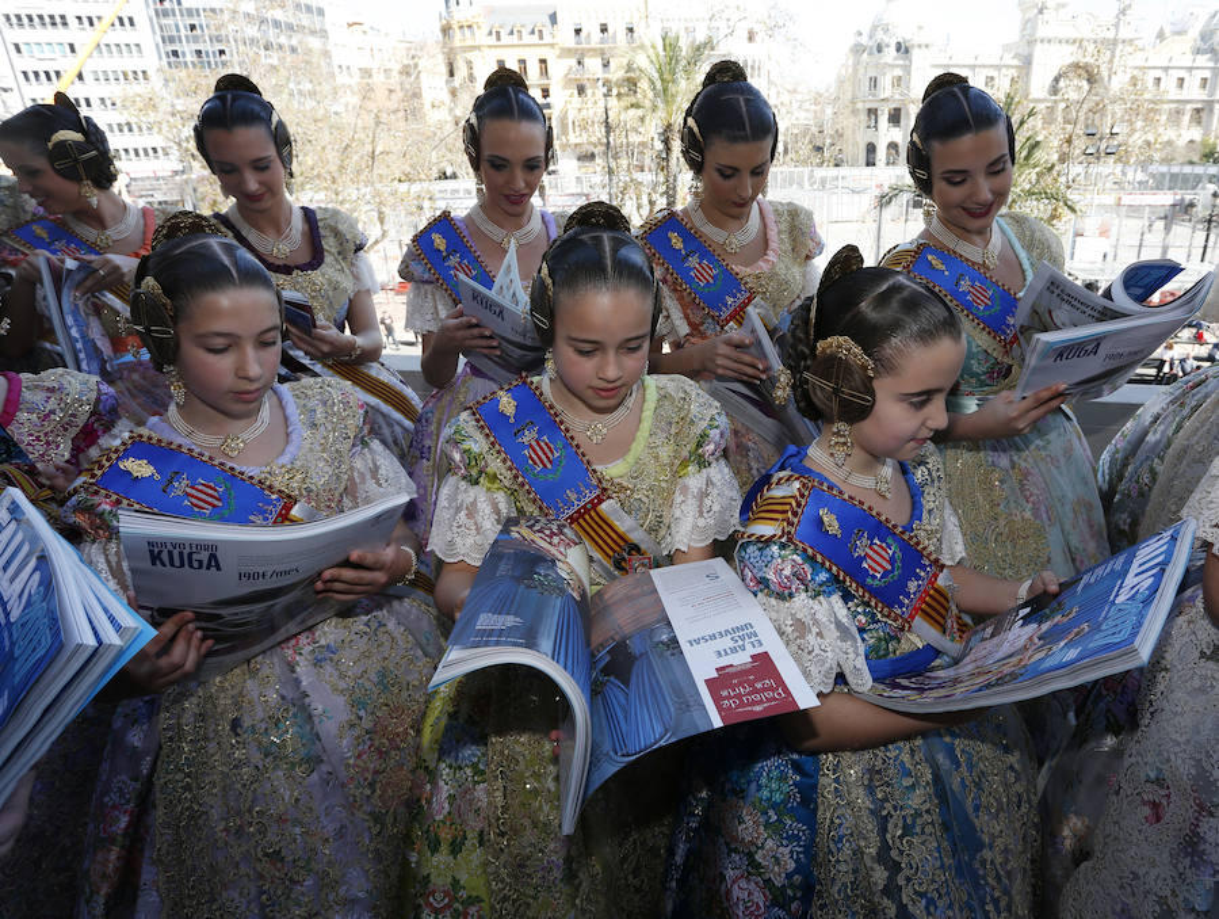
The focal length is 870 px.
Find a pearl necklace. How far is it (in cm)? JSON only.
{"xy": [218, 439], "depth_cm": 116.2}
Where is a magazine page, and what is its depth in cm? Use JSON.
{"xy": [1058, 633], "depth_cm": 82.3}
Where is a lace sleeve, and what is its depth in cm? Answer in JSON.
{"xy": [806, 613], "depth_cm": 97.4}
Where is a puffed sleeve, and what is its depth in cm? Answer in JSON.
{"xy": [704, 484], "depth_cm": 117.3}
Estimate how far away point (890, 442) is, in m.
1.045
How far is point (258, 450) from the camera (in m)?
1.184
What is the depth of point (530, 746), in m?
1.056
